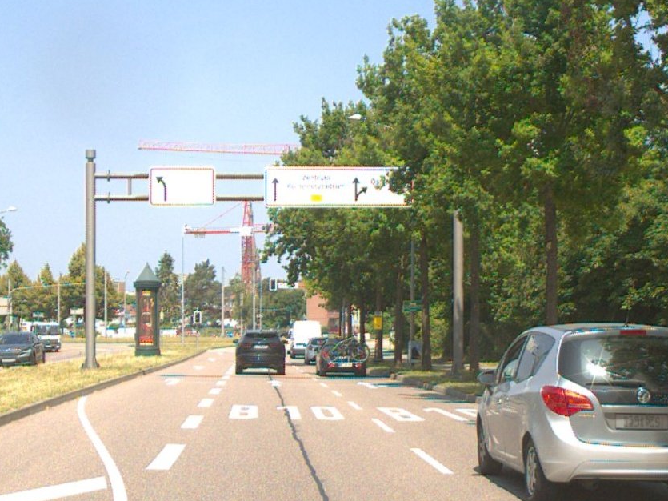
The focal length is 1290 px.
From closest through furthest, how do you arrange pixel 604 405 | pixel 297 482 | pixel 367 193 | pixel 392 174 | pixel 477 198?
pixel 604 405, pixel 297 482, pixel 477 198, pixel 392 174, pixel 367 193

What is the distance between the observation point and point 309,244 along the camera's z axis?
7117 centimetres

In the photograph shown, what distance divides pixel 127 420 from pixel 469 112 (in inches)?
431

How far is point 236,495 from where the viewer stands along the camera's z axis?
39.3 feet

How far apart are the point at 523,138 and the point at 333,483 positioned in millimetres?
14980

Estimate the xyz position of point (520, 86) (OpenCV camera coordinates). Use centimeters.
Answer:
(417, -348, 2922)

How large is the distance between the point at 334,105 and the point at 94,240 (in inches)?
1026

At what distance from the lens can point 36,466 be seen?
14.3m

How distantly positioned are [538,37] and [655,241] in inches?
767

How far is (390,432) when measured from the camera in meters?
20.0

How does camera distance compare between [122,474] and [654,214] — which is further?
[654,214]

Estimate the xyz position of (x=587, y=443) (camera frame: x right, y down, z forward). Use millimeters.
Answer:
(2053, 1488, 10431)

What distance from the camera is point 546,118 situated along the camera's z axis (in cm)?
2715

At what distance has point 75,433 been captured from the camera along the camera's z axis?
19006 millimetres

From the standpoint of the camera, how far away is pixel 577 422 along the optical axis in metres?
10.5

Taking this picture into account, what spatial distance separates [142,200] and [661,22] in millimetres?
27743

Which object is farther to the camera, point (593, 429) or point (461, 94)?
point (461, 94)

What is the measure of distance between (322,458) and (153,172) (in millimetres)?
28492

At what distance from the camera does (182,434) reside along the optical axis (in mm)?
19275

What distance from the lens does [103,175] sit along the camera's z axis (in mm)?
43191

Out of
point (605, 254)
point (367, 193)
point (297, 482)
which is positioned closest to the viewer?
point (297, 482)

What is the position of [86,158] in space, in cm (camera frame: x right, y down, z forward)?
(-825, -294, 4321)

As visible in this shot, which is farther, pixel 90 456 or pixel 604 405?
pixel 90 456
